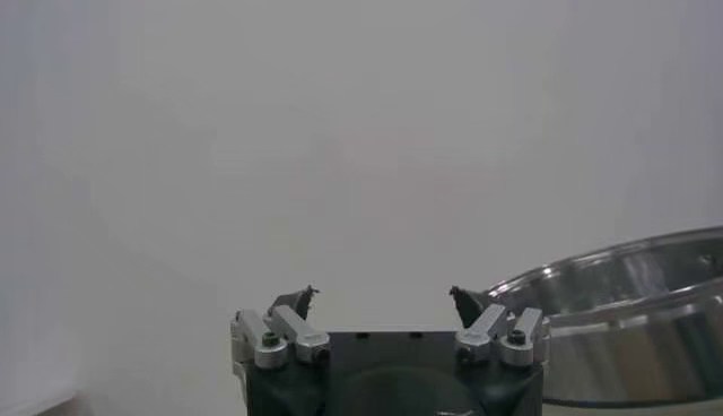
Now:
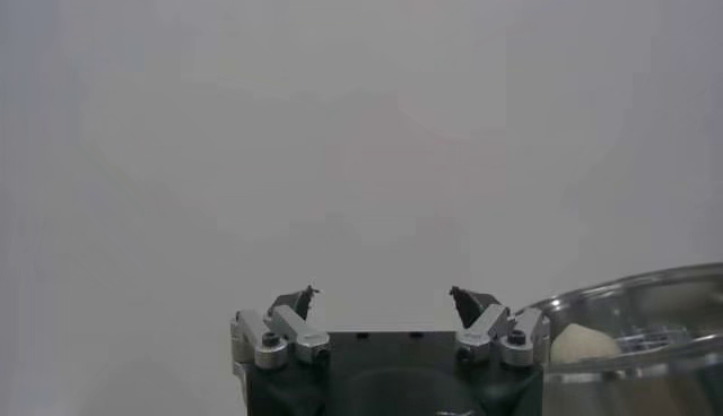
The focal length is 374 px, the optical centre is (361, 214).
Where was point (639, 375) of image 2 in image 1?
[622, 326]
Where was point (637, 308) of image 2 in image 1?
[624, 273]
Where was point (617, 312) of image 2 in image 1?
[606, 280]
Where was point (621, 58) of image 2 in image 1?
[615, 29]
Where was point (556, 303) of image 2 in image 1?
[546, 271]
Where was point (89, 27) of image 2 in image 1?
out of view
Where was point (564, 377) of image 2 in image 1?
[550, 331]
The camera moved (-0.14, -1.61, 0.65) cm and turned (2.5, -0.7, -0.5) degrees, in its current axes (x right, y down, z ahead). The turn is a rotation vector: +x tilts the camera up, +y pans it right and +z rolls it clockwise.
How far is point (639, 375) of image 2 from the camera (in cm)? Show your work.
Match in image 1: (622, 326)
Lens distortion: small
Corrected for the turn = (622, 326) rotated by (-2.5, 0.7, 0.5) degrees = (632, 347)
Parallax in y = 347 - 375 = -28 px
Pixels from centre = 347 - 214 = 133 px
Depth = (focal length * move down - pixels from centre * move ahead) / parallax = (374 * (-1.61) - 133 * 0.65) / (-28) = (-602.14 - 86.45) / (-28) = -688.59 / (-28) = 24.6 cm
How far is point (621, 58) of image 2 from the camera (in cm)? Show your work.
Match in image 1: (615, 29)
Lens distortion: small
Corrected for the turn = (615, 29) rotated by (-2.5, 0.7, 0.5) degrees = (618, 50)
Parallax in y = 50 - 58 = -8 px, too small to triangulate
Depth by eye ≈ 57.0 cm
